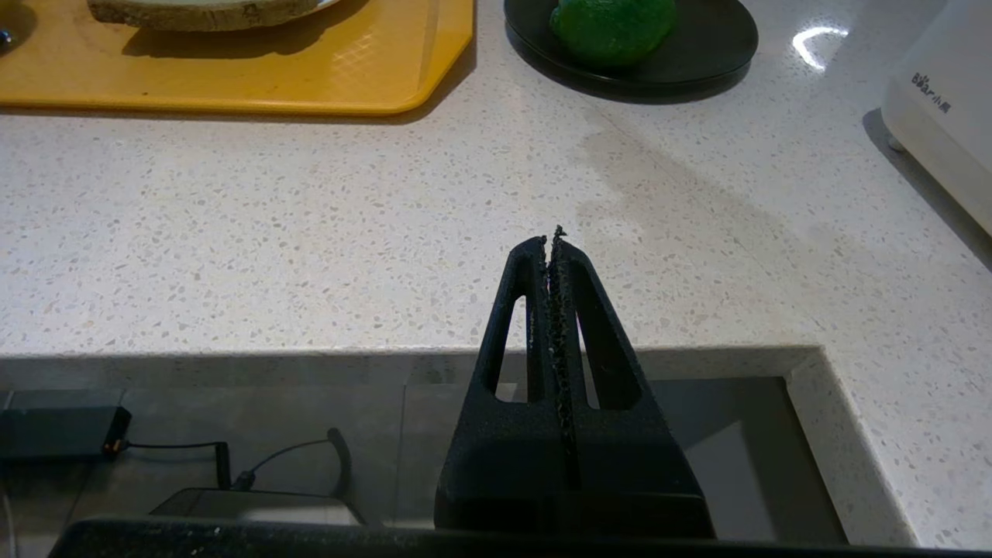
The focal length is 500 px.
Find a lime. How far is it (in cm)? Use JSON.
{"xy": [612, 27], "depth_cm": 32.6}
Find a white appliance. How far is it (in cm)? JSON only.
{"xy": [945, 101], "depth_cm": 28.5}
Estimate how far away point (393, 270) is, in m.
0.259
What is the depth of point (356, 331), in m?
0.238
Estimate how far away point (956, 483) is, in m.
0.212
